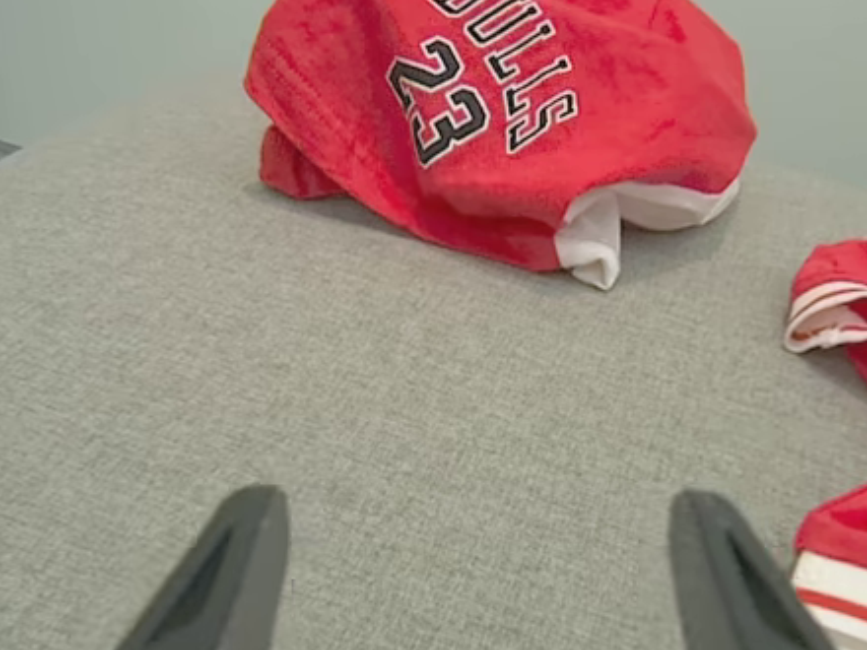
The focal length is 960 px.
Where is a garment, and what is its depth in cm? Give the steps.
Pixel: (497, 83)
Edge pixels: (269, 12), (741, 168)
Apparent size = sqrt((741 - 269)**2 + (168 - 12)**2) = 497 px
True size ~ 16.9 cm
Depth = focal length * true size / apparent size = 960 * 16.9 / 497 = 32.6 cm
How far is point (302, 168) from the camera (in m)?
0.342
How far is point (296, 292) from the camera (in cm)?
30.3
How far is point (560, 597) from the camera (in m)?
0.225
